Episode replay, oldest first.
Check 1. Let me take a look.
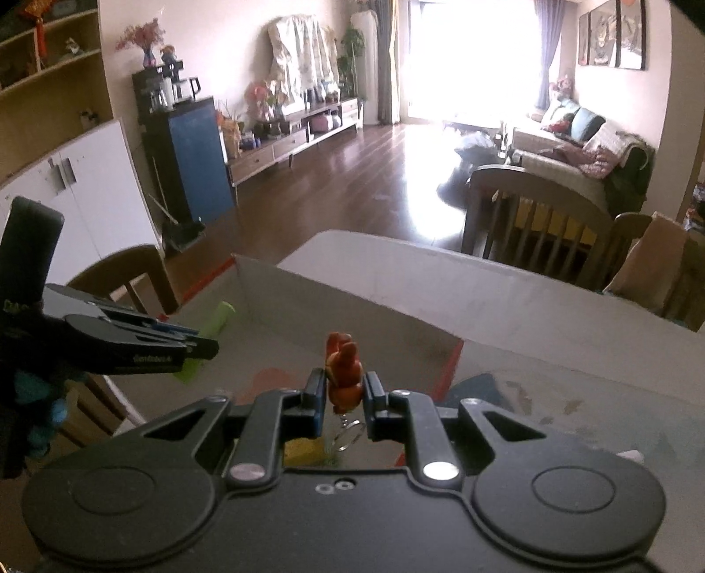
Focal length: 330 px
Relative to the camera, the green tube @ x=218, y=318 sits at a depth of 279 mm.
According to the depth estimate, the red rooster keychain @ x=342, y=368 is 129 mm from the camera.
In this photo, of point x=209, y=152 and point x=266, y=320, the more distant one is point x=209, y=152.
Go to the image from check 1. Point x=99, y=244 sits 1434 mm from the camera.
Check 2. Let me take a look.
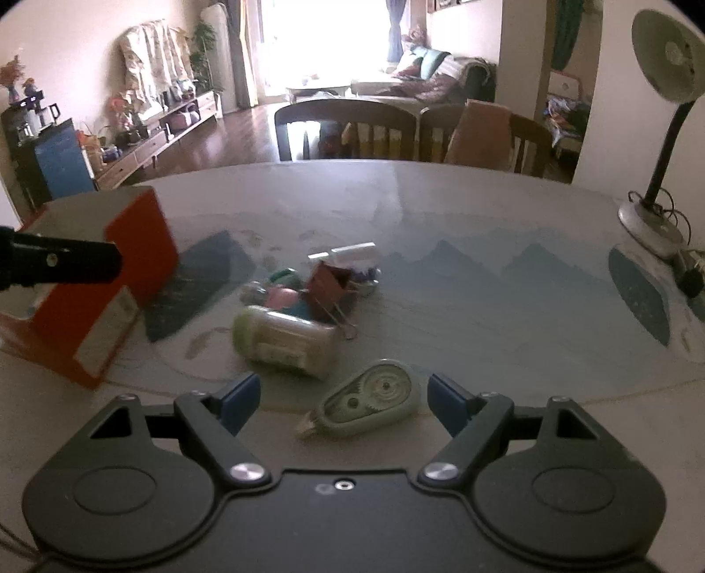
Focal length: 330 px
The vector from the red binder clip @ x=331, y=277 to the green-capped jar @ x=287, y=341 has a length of 67 mm.
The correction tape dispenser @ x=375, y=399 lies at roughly 239 mm from the camera.
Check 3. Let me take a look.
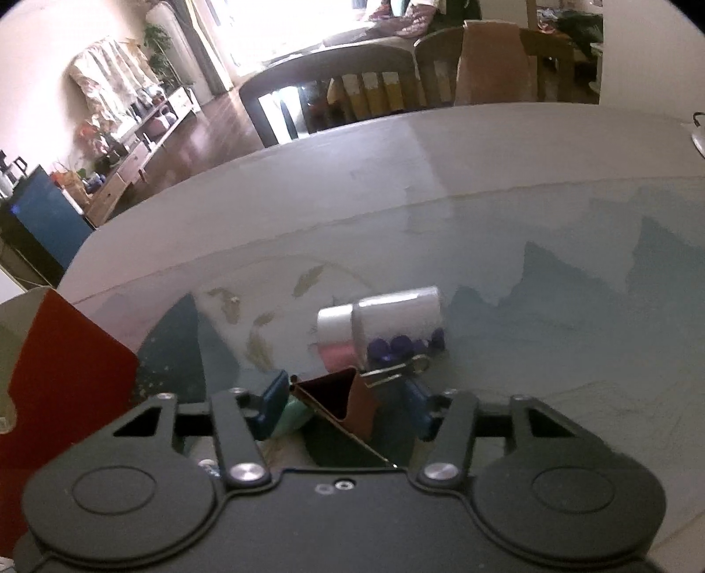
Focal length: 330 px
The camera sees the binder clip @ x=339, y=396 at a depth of 137 mm.
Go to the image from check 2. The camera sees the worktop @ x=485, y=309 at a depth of 315 mm.
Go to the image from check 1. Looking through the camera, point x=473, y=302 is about 459 mm away.
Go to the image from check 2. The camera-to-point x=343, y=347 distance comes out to 289 mm.
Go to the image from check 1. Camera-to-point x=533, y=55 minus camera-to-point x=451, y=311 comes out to 2369 mm.
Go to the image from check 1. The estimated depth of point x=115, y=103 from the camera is 1457 mm.
